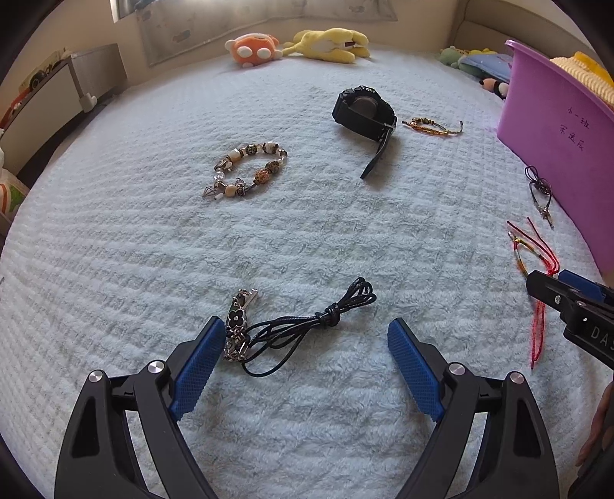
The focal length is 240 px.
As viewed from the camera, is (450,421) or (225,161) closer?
(450,421)

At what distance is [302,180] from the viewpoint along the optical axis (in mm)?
174

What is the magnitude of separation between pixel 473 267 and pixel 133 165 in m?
0.347

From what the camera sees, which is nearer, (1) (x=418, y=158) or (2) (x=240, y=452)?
(2) (x=240, y=452)

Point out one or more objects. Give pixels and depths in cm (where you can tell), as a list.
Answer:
- white blanket (307,238): 14.5 cm
- black cord necklace (303,326)

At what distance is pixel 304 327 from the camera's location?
0.111 metres

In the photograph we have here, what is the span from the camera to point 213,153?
202 mm

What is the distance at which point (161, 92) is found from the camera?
395 mm

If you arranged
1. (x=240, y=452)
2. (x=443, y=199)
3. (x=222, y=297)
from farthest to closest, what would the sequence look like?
(x=443, y=199)
(x=222, y=297)
(x=240, y=452)

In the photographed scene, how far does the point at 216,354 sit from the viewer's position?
0.098 meters

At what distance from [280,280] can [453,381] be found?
0.099m

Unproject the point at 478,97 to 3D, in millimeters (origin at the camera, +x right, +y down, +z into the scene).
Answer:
(466, -435, 399)

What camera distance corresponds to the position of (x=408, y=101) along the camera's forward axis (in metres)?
0.286

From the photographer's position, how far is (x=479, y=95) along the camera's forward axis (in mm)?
419

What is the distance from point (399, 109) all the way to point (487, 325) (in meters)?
0.295

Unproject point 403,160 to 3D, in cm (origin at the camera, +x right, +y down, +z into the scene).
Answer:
(8.8, -8.8, 19.1)

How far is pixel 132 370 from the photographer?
0.321 feet

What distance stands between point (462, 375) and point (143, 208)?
24.1 cm
